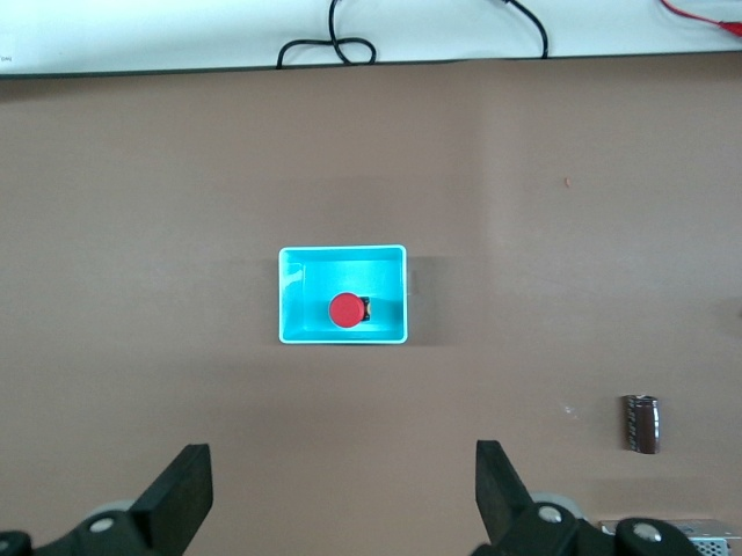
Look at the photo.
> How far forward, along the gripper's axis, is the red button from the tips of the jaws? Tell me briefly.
326 mm along the approach axis.
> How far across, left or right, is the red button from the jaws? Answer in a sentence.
I'd say 21 mm left.
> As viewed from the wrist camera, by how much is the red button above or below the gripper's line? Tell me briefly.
7 mm up in the wrist view.
